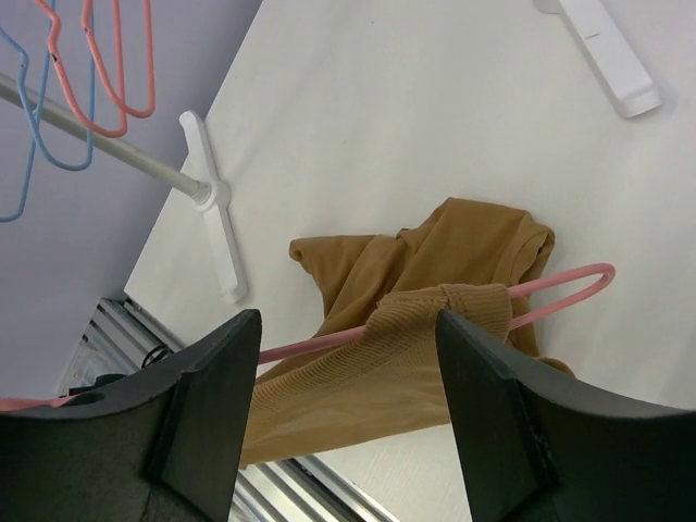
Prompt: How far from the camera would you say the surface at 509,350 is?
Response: About 10.6 cm.

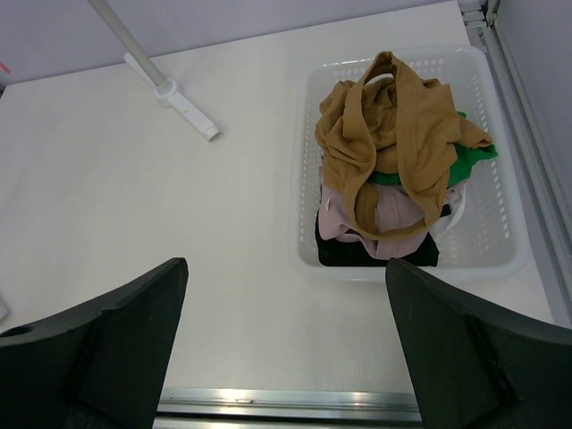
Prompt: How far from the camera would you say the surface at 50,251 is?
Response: About 63.7 cm.

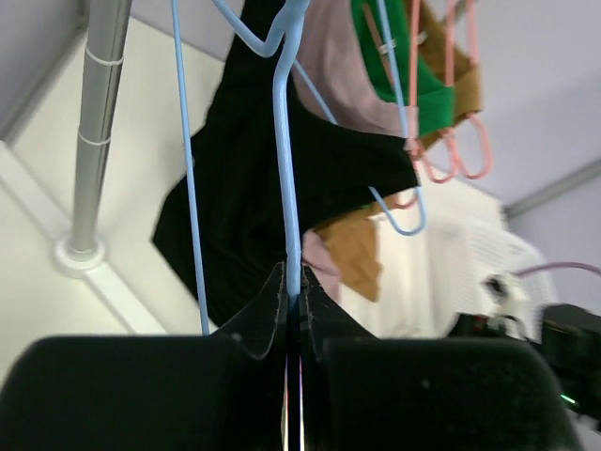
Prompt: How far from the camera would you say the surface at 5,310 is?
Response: About 41.8 cm.

